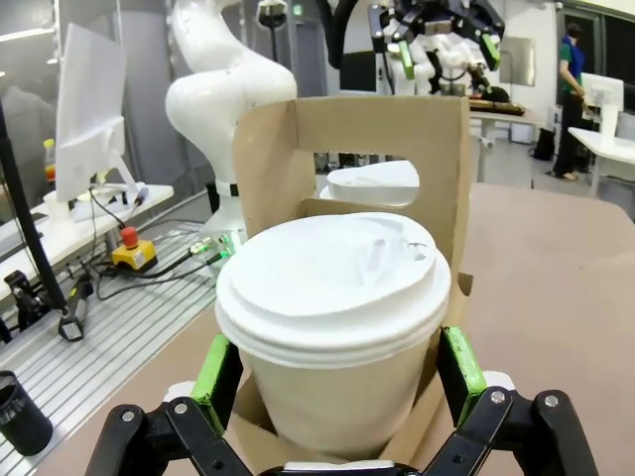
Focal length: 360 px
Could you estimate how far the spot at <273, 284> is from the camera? Maybe 4.1 in.
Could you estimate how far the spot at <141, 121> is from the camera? It's about 115.5 in away.
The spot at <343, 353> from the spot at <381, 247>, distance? I get 1.6 in.
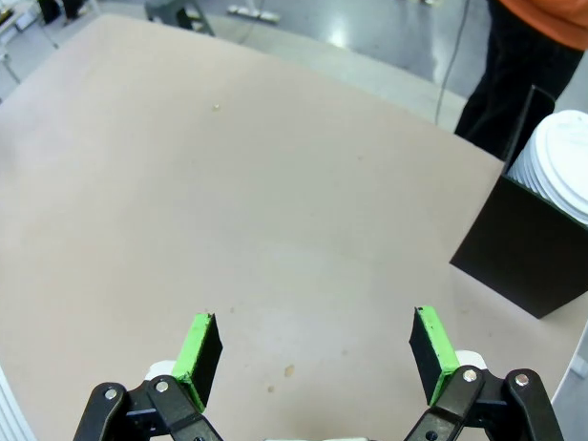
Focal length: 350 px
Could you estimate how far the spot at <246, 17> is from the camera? Maybe 84.5 in.
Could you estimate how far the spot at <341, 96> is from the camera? It's about 16.8 in away.
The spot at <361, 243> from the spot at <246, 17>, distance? I get 92.7 in.
